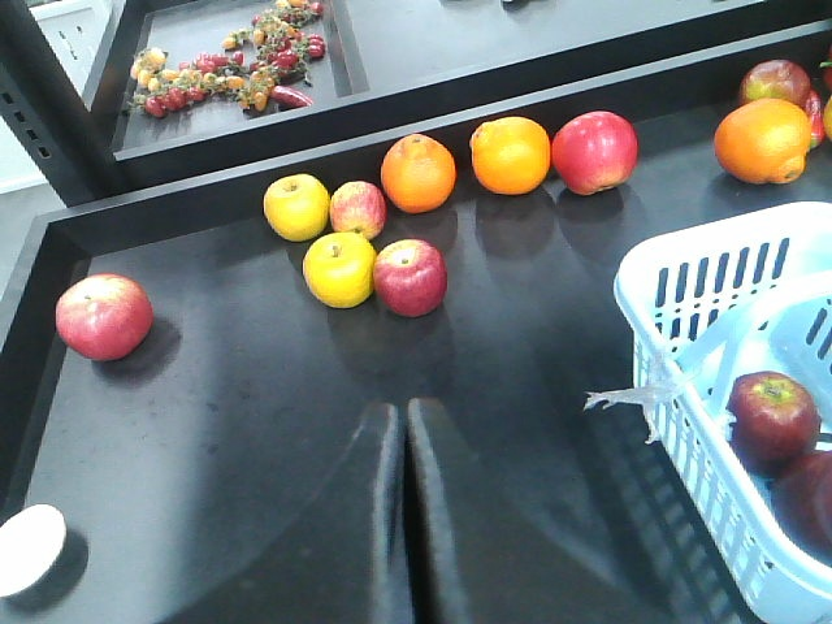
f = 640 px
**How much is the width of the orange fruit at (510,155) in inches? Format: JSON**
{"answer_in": 3.6}

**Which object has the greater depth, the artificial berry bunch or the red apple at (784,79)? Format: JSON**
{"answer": "artificial berry bunch"}

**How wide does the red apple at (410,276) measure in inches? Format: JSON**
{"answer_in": 2.9}

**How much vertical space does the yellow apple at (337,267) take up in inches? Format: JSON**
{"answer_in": 2.5}

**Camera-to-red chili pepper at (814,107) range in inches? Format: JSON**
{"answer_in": 29.9}

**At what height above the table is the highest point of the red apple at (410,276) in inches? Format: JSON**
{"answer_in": 2.6}

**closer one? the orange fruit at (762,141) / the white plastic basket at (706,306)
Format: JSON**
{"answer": "white plastic basket"}

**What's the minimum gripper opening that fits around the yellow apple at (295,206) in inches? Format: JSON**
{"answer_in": 3.0}

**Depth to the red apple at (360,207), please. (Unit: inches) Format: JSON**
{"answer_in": 29.2}

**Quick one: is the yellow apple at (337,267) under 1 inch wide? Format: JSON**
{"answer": false}

